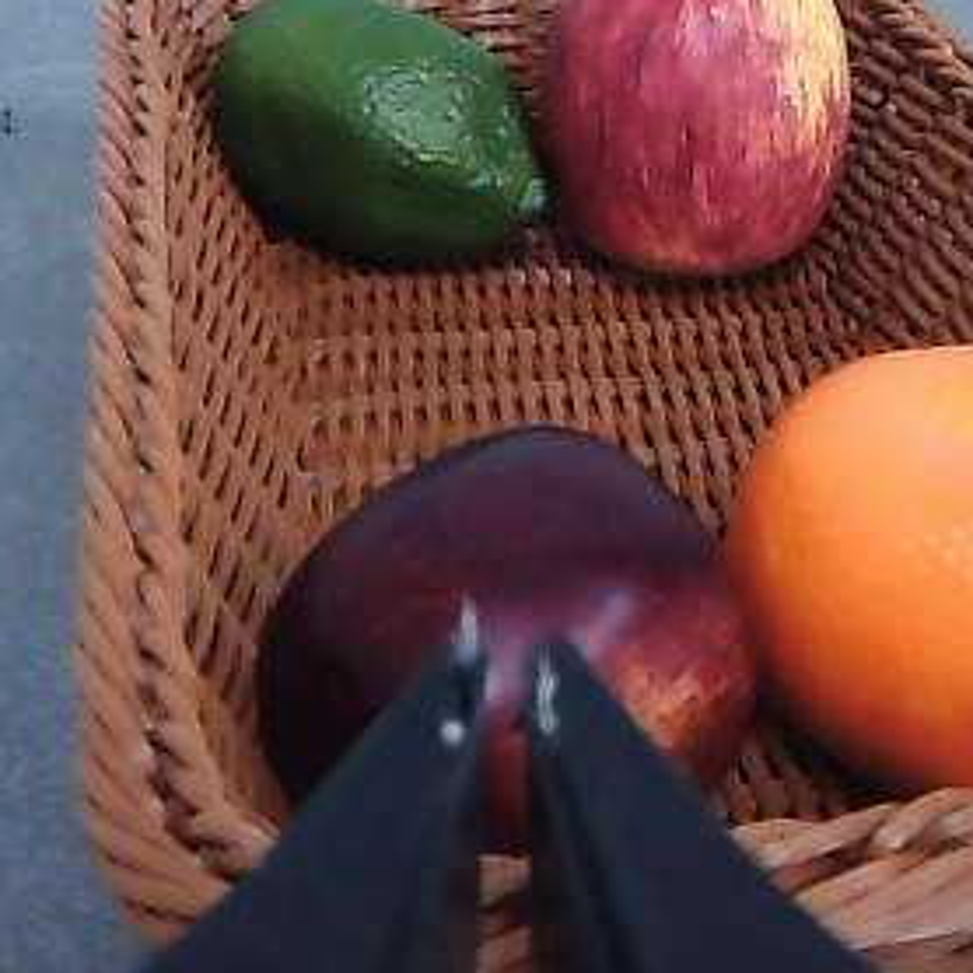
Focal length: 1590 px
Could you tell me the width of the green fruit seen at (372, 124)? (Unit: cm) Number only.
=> 5.7
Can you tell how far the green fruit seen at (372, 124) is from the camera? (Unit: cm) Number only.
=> 34.5
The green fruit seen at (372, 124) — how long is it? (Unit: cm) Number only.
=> 8.1
